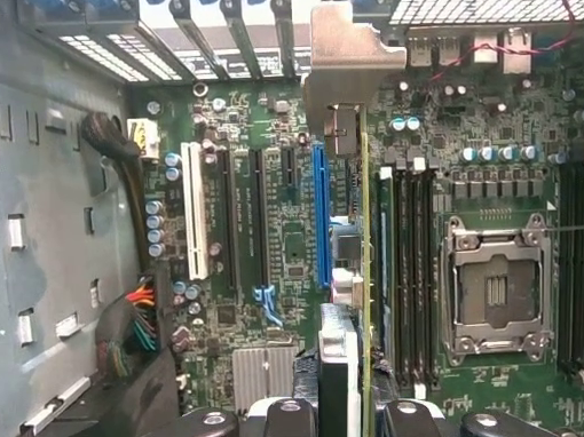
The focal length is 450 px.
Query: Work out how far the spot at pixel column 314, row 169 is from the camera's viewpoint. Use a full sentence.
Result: The camera sees the spot at pixel column 314, row 169 at a depth of 292 mm.
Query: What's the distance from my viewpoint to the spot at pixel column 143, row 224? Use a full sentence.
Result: The depth of the spot at pixel column 143, row 224 is 296 mm.
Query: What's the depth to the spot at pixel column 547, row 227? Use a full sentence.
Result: From the lens, the spot at pixel column 547, row 227 is about 292 mm away.
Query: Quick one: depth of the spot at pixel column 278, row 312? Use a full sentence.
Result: Along the camera's viewing axis, the spot at pixel column 278, row 312 is 301 mm out.
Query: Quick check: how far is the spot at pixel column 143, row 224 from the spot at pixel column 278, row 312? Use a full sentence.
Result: A straight line from the spot at pixel column 143, row 224 to the spot at pixel column 278, row 312 would be 105 mm long.
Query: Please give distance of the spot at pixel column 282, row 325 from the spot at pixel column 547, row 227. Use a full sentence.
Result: The actual distance between the spot at pixel column 282, row 325 and the spot at pixel column 547, row 227 is close to 190 mm.
